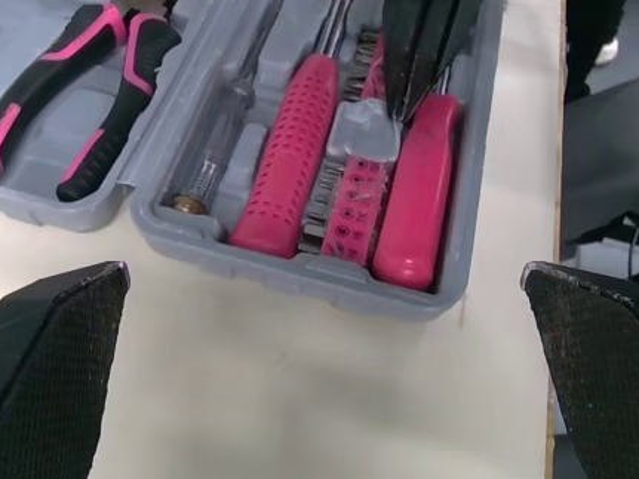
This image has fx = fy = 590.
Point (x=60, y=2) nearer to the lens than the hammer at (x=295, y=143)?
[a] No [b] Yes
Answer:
[a] No
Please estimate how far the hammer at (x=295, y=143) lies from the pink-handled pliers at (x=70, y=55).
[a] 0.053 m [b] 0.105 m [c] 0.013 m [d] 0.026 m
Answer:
[b] 0.105 m
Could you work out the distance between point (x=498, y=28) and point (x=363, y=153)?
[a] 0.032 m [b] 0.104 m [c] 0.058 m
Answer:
[b] 0.104 m
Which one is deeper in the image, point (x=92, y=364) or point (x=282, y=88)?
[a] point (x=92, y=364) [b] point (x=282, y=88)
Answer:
[b] point (x=282, y=88)
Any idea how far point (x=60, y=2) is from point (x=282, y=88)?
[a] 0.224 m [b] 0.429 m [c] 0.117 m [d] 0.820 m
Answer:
[c] 0.117 m
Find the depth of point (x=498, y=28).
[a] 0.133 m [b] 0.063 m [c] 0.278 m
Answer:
[c] 0.278 m
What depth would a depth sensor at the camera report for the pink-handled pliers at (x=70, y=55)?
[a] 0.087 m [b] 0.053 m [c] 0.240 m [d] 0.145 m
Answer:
[c] 0.240 m
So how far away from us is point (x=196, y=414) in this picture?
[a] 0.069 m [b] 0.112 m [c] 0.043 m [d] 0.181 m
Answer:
[d] 0.181 m
